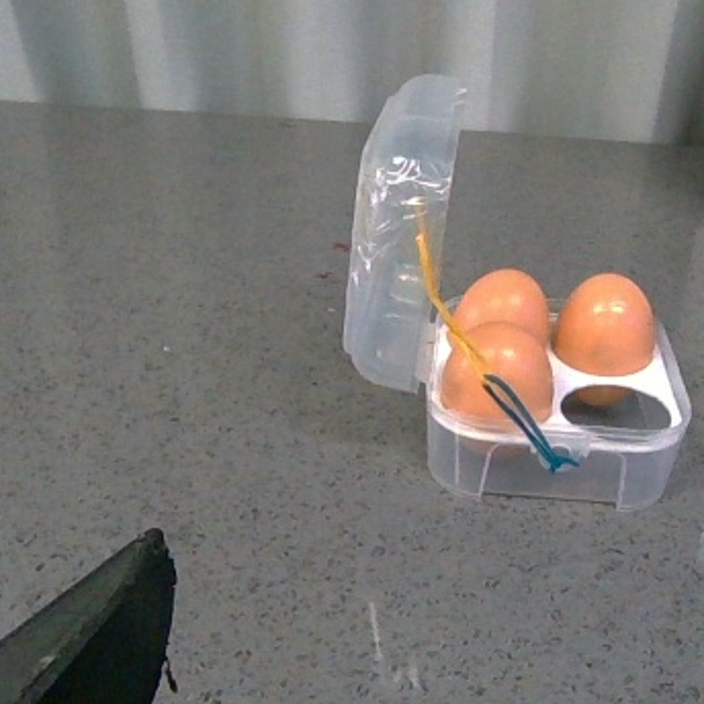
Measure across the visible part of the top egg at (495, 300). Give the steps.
Physical size ≈ 3.4 cm
Opposite edges: (464, 295), (546, 309)
Size in the image = √((546 − 464)² + (309 − 295)²) = 83 px
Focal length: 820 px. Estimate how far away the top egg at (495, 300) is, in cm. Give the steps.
Distance from the camera = focal length × physical size / size in the image = 820 × 3.4 / 83 = 33.6 cm
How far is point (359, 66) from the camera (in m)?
0.73
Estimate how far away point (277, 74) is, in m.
0.74
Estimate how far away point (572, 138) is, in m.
0.75
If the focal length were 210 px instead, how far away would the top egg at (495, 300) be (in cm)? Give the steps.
Distance from the camera = focal length × physical size / size in the image = 210 × 3.4 / 83 = 8.6 cm
